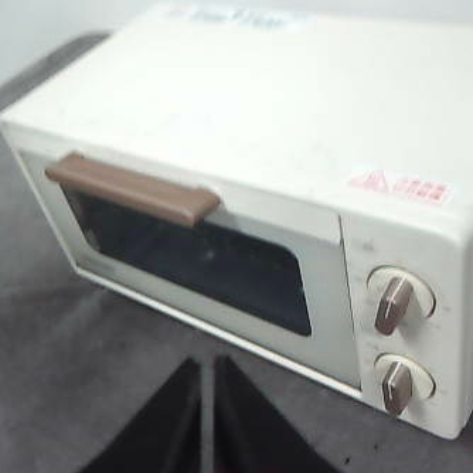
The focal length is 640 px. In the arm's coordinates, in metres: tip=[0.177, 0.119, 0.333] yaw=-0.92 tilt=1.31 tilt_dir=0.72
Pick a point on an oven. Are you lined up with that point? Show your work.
Oven: at (306, 157)
Where the gripper would land if it went straight down: below the image
Error right in the image: about 0.035 m
Error up in the image: about 0.232 m
Image right, in the arm's axes = (cos(yaw), sin(yaw)) = (cos(-0.92), sin(-0.92)) = (0.606, -0.796)
Image up, in the arm's axes = (-sin(yaw), cos(yaw)) = (0.796, 0.606)
Move = error right * image right + error up * image up = 0.035 * (0.606, -0.796) + 0.232 * (0.796, 0.606) = (0.206, 0.113) m
Goal = tip + move = (0.177, 0.119) + (0.206, 0.113) = (0.383, 0.232) m
Length of the move = sqrt(0.206^2 + 0.113^2) = 0.235 m
Lined up (within 0.02 m)? 0.235 >= 0.02, so no
